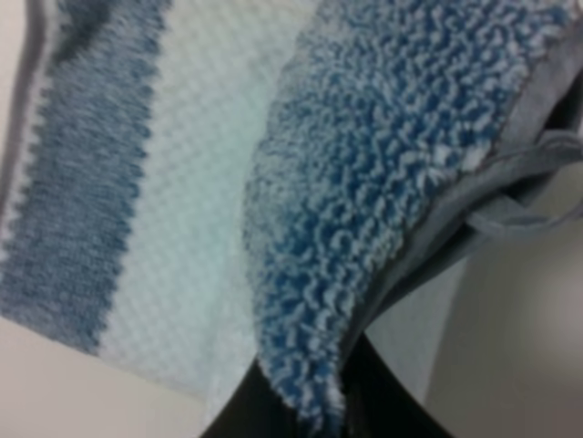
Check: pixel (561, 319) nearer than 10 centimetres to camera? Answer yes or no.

No.

